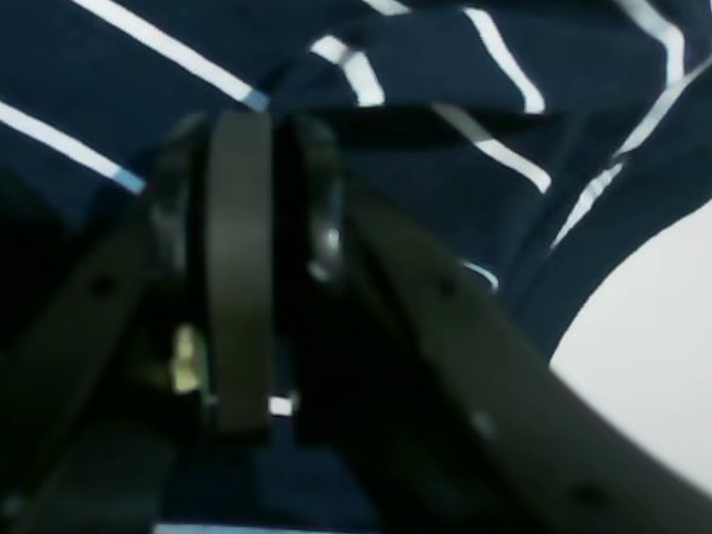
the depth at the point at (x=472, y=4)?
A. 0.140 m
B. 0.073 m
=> A. 0.140 m
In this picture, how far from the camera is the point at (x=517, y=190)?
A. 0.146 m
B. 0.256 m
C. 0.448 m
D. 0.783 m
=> A. 0.146 m
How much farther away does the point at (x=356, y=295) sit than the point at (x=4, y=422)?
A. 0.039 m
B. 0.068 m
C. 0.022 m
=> C. 0.022 m
